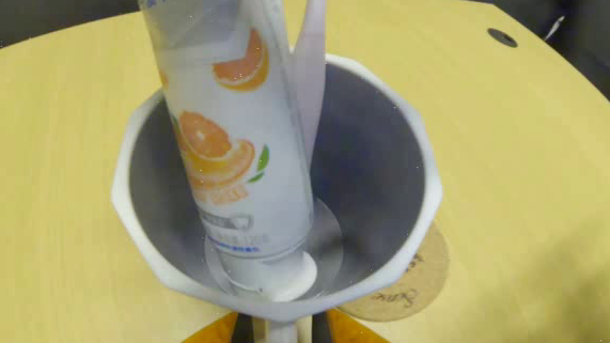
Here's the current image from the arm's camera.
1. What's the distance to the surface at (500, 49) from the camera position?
The depth is 38.1 cm.
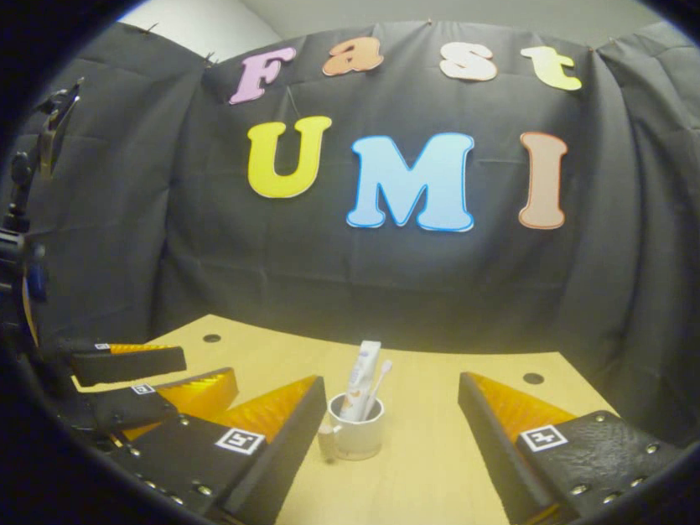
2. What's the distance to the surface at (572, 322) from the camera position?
The depth is 62.8 cm.
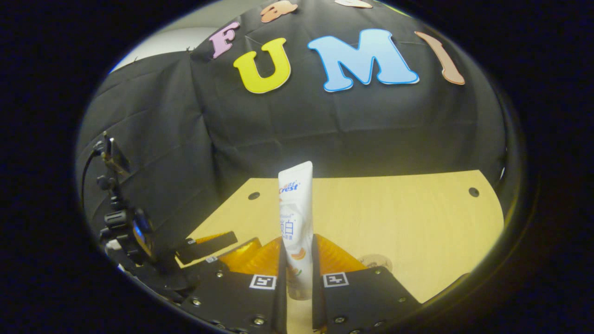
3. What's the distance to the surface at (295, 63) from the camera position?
The depth is 50.6 cm.
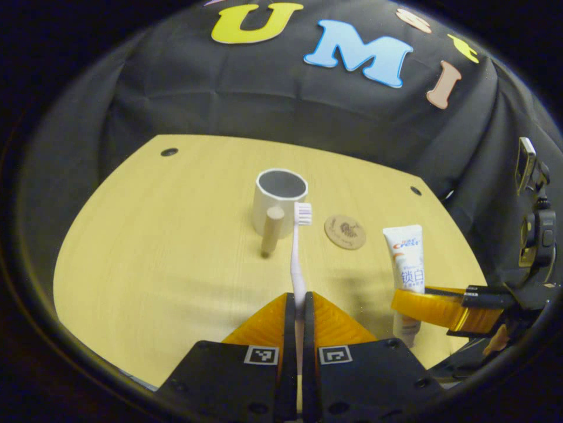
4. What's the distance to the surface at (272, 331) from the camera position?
The depth is 8.5 cm.
